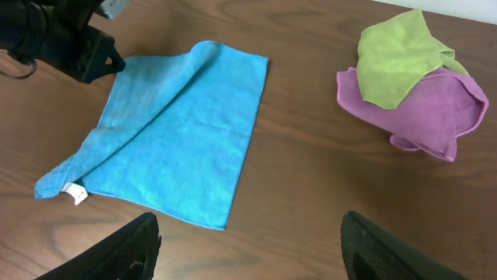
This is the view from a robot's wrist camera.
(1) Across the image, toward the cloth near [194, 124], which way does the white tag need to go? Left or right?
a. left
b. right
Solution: b
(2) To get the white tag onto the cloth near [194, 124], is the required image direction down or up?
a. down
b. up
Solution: b
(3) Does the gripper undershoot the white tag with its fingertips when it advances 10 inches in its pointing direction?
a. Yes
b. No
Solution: b
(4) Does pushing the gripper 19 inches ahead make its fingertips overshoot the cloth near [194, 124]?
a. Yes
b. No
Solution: a
